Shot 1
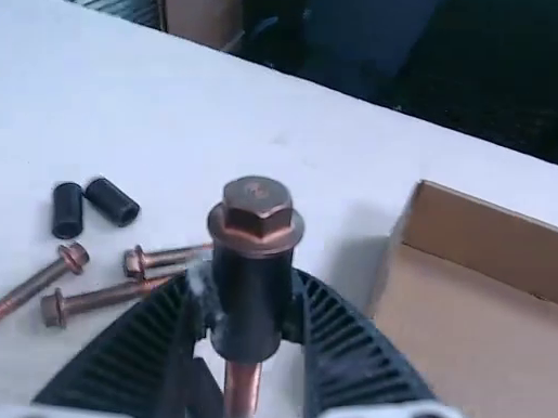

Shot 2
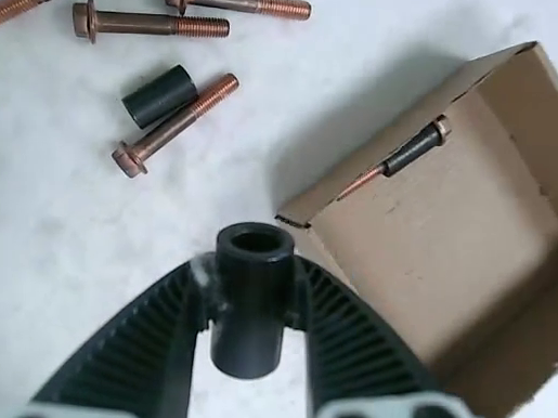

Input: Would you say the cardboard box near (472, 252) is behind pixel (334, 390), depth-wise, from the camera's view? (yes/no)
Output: Yes
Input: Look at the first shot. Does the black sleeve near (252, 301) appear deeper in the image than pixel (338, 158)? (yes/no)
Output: No
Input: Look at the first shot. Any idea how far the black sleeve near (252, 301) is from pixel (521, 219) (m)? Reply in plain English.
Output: About 0.209 m apart.
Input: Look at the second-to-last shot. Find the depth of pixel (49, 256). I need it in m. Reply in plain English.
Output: About 0.277 m.
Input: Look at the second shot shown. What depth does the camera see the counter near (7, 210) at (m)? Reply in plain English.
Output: About 0.229 m.
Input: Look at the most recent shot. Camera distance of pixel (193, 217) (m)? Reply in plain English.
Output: 0.252 m from the camera.
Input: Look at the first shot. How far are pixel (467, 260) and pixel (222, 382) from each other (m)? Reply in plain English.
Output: Estimated: 0.162 m.
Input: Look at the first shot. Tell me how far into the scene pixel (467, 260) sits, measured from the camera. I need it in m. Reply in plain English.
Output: I'd estimate 0.298 m.
